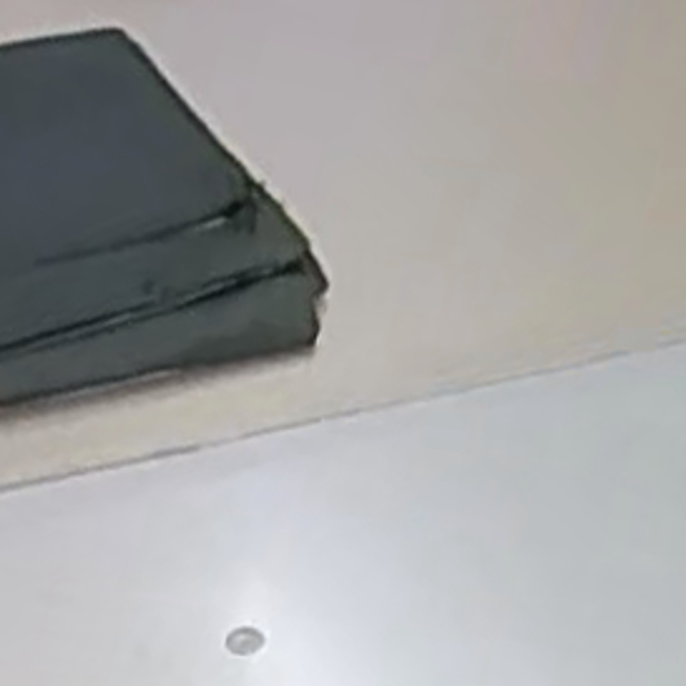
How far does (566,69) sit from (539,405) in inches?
19.45

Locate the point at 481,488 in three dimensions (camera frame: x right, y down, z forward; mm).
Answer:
(59, 62, 734)

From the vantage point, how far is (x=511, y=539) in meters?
0.705

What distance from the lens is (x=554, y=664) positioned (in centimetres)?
64.9

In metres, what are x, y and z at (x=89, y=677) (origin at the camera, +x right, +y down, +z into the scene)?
(-0.094, 0.124, 0.635)

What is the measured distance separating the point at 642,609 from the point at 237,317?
0.241 meters

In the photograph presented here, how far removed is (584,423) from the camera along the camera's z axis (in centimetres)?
77.0

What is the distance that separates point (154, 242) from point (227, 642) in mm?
259

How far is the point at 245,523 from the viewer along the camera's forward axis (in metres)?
0.718

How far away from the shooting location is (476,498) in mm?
728

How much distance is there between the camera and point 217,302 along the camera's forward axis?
807 mm

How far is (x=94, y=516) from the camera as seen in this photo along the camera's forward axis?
71.7cm

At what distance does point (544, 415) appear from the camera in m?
0.777

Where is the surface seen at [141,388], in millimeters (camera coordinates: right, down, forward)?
(-89, 20, 773)

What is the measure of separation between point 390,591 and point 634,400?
0.560ft

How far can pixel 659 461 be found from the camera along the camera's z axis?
74.8 cm
